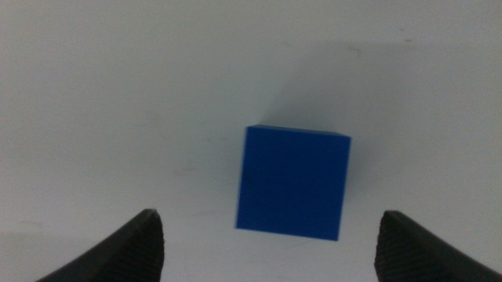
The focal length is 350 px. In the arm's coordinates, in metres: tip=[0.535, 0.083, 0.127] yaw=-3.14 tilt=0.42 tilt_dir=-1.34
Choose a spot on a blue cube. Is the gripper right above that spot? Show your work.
Blue cube: pixel (293, 182)
Going straight down, the gripper lands at: (273, 218)
Error right in the picture: about 0.010 m
Error up in the picture: about 0.016 m
Picture right, in the arm's axes = (cos(yaw), sin(yaw)) = (cos(-3.14), sin(-3.14)) = (-1.000, -0.002)
Picture up, in the arm's axes = (-sin(yaw), cos(yaw)) = (0.002, -1.000)
Move = error right * picture right + error up * picture up = 0.010 * (-1.000, -0.002) + 0.016 * (0.002, -1.000) = (-0.010, -0.016) m
Goal = tip + move = (0.535, 0.083) + (-0.010, -0.016) = (0.525, 0.067) m
Distance to move = sqrt((-0.010)^2 + (-0.016)^2) = 0.019 m
Lined up (within 0.02 m)? 0.019 < 0.02, so yes
